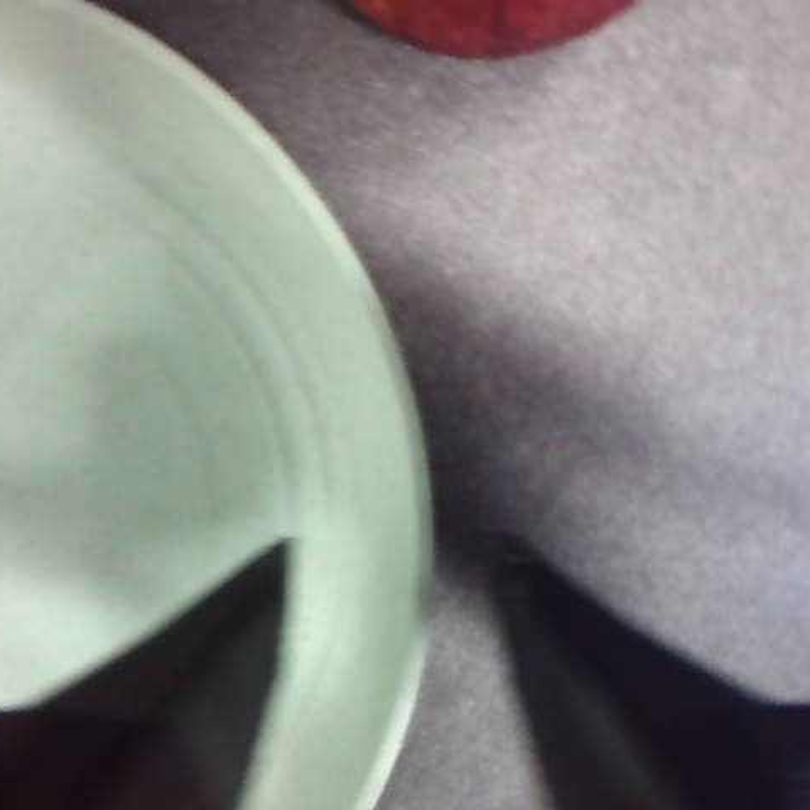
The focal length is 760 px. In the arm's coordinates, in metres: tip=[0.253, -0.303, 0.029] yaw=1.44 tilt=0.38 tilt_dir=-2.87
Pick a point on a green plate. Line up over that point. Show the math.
Green plate: at (124, 372)
Going straight down, the gripper lands at: (397, 555)
Offset right in the image ≈ -0.055 m
Offset up in the image ≈ 0.034 m
Image right, in the arm's axes = (cos(yaw), sin(yaw)) = (cos(1.44), sin(1.44)) = (0.130, 0.991)
Image up, in the arm's axes = (-sin(yaw), cos(yaw)) = (-0.991, 0.130)
Move = offset right × image right + offset up × image up = -0.055 × (0.130, 0.991) + 0.034 × (-0.991, 0.130) = (-0.041, -0.050) m
Target = tip + move = (0.253, -0.303) + (-0.041, -0.050) = (0.212, -0.353) m
Distance to move = √((-0.041)² + (-0.050)²) = 0.065 m
Lined up before the move (within 0.02 m)? 0.065 ≥ 0.02, so no
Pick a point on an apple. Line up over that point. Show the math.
Apple: at (446, 26)
Going straight down, the gripper lands at: (397, 555)
Offset right in the image ≈ 0.010 m
Offset up in the image ≈ 0.095 m
Image right, in the arm's axes = (cos(yaw), sin(yaw)) = (cos(1.44), sin(1.44)) = (0.130, 0.991)
Image up, in the arm's axes = (-sin(yaw), cos(yaw)) = (-0.991, 0.130)
Move = offset right × image right + offset up × image up = 0.010 × (0.130, 0.991) + 0.095 × (-0.991, 0.130) = (-0.093, 0.022) m
Target = tip + move = (0.253, -0.303) + (-0.093, 0.022) = (0.160, -0.281) m
Distance to move = √((-0.093)² + 0.022²) = 0.096 m
Lined up before the move (within 0.02 m)? 0.096 ≥ 0.02, so no
